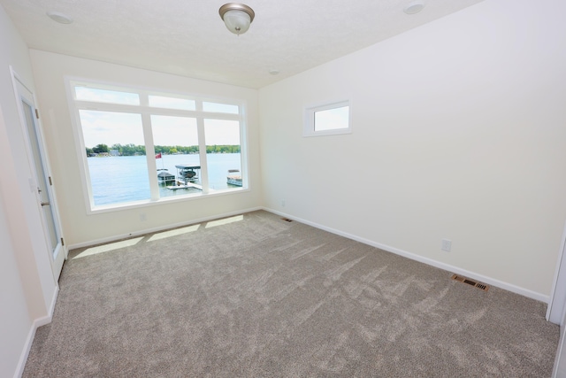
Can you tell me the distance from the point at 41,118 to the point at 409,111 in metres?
4.74

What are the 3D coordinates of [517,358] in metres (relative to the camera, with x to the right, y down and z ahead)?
(1.58, 1.14, 1.50)

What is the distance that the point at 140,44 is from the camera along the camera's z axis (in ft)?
9.00

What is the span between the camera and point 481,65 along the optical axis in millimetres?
2150

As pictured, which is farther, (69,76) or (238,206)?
(238,206)

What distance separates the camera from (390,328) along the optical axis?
177 cm

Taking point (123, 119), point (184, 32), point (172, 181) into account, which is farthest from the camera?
point (172, 181)

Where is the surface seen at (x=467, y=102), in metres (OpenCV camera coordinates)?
(1.87, -0.88, 2.26)

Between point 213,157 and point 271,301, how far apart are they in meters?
3.32

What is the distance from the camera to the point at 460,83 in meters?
2.29

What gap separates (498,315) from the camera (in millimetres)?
1886

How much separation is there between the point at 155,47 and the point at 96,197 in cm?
247

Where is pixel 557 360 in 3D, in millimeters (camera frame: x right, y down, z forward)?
(1554, 971, 1261)

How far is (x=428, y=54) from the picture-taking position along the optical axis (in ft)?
8.09

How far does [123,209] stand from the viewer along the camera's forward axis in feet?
12.0

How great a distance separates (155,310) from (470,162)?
3417 millimetres

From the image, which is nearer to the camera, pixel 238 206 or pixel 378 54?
pixel 378 54

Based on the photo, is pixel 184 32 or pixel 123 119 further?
pixel 123 119

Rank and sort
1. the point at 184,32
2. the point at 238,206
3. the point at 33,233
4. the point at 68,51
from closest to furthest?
1. the point at 33,233
2. the point at 184,32
3. the point at 68,51
4. the point at 238,206

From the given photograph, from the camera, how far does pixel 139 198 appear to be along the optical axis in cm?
393

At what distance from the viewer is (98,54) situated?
3.03 metres

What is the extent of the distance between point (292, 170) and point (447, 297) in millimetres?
3002

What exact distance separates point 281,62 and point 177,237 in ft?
10.7
